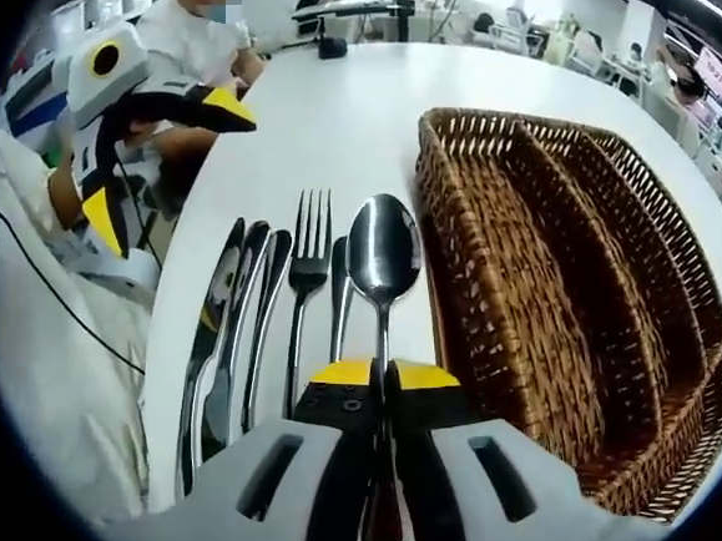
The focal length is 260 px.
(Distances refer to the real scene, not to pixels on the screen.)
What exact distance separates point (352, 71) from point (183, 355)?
44.2 centimetres

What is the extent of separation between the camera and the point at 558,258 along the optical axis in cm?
14.2

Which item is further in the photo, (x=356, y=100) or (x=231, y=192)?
(x=356, y=100)

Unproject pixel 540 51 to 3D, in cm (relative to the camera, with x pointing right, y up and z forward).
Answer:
(224.7, 271.3, 185.0)

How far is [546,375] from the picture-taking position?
0.112 meters

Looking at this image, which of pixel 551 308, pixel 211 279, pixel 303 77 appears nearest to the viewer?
pixel 551 308

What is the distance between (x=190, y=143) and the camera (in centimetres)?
51.0

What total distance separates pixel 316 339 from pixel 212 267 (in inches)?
3.76

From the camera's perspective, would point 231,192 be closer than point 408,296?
No

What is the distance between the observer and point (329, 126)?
0.249 meters

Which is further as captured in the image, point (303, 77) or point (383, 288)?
point (303, 77)

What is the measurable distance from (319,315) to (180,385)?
0.351 feet

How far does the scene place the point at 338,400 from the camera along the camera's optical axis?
0.268ft

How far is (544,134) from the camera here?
17.2cm

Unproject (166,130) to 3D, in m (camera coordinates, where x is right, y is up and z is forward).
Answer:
(-0.494, 0.330, 0.455)

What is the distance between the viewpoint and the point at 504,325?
8.6 cm

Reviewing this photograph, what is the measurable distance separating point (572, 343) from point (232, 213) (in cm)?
26.0

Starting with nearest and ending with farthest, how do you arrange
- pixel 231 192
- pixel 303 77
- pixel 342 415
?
pixel 342 415 < pixel 231 192 < pixel 303 77

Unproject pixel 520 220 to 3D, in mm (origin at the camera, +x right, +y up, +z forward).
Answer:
(115, 35, 164)

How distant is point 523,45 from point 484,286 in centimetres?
286.1

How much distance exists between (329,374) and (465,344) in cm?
6.7

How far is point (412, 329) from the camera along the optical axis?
141 millimetres

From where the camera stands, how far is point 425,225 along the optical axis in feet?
0.575
